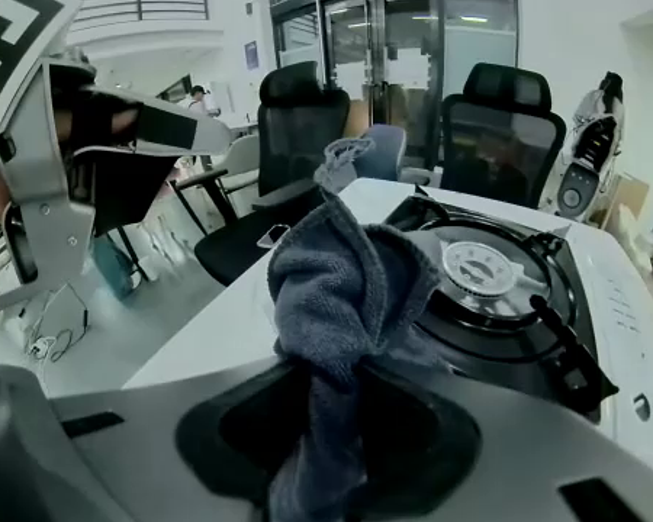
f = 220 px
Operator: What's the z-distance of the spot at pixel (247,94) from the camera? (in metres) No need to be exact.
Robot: 3.15
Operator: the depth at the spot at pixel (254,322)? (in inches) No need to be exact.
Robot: 10
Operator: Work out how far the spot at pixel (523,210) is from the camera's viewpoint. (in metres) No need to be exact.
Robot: 0.39
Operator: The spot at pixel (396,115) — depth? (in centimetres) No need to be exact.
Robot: 258
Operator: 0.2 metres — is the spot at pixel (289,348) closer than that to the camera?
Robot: yep
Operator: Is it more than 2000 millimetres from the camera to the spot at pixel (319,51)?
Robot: yep
